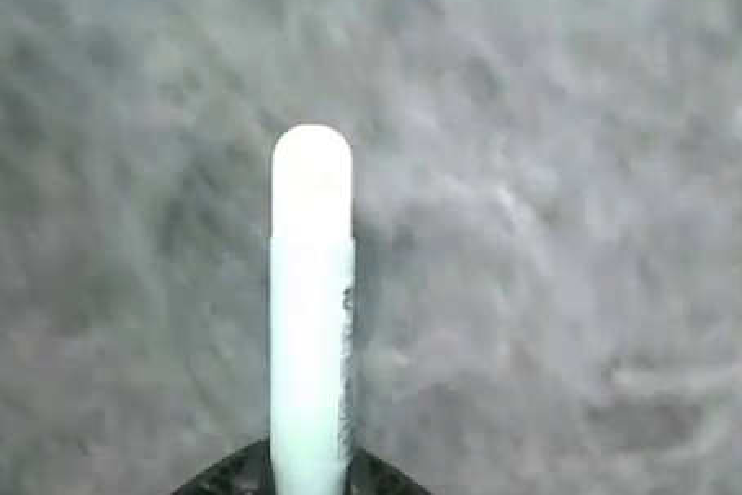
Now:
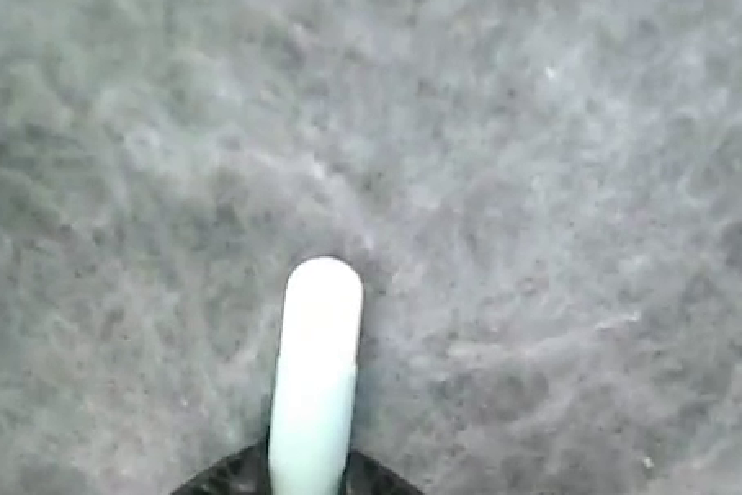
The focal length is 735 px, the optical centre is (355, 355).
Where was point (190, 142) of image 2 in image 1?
[380, 165]
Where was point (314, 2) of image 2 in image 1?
[519, 34]
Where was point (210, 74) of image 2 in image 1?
[406, 100]
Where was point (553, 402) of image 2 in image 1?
[706, 433]
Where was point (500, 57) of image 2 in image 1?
[690, 95]
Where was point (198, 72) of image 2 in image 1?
[395, 98]
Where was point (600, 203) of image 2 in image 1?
out of view
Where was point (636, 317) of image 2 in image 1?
out of view
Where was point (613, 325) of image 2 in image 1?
out of view
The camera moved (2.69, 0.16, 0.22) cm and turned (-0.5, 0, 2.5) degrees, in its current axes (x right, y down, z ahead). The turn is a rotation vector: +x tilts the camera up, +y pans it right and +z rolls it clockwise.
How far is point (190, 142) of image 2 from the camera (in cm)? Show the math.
Match in image 1: (380, 165)
Lens distortion: small
Corrected for the turn = (380, 165) rotated by (0.5, 0, -2.5) degrees = (372, 157)
Shift in x = 372 - 190 = 182 px
Pixels from centre = 372 - 355 = 17 px
Depth = (focal length * move right - pixels from centre * move ahead) / shift = (735 * 2.69 - 17 * 0.22) / 182 = (1977.15 - 3.74) / 182 = 1973.41 / 182 = 10.8 cm
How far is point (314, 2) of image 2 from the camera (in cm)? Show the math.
Match in image 1: (519, 34)
Lens distortion: small
Corrected for the turn = (519, 34) rotated by (0.5, 0, -2.5) degrees = (505, 19)
Shift in x = 505 - 314 = 191 px
Pixels from centre = 505 - 355 = 150 px
Depth = (focal length * move right - pixels from centre * move ahead) / shift = (735 * 2.69 - 150 * 0.22) / 191 = (1977.15 - 33) / 191 = 1944.15 / 191 = 10.2 cm
